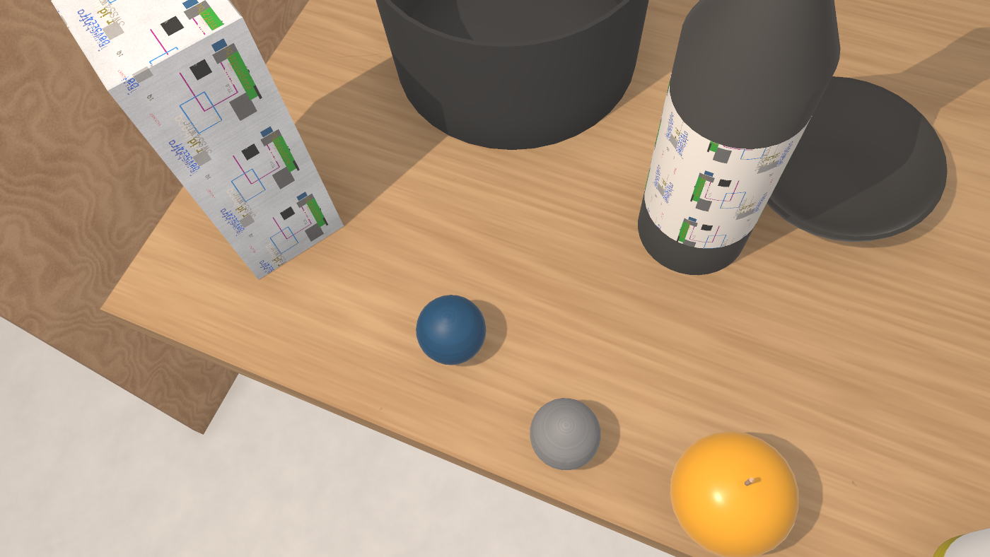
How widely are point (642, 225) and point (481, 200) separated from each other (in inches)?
4.68

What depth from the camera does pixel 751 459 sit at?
0.408 m

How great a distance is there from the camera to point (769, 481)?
1.322 ft

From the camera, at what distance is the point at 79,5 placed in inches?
14.81

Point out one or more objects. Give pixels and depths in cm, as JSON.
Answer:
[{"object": "ball", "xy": [450, 329], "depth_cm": 47.0}, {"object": "bowl", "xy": [861, 166], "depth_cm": 54.8}]

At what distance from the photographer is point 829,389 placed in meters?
0.485

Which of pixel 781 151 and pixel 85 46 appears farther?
pixel 781 151

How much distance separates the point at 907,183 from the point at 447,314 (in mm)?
334

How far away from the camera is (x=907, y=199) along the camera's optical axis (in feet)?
1.716

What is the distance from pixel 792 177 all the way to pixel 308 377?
36.7cm

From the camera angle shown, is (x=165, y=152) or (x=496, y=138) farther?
(x=496, y=138)

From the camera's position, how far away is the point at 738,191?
42.5cm

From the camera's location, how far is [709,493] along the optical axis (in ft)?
1.329

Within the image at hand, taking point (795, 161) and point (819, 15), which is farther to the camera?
point (795, 161)

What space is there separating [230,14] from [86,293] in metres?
0.659

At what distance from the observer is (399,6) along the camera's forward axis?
607 millimetres

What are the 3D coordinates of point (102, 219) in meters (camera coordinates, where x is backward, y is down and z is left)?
(-0.887, -0.069, 0.456)

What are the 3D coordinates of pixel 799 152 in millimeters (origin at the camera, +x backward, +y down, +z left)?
(-556, -92, -222)
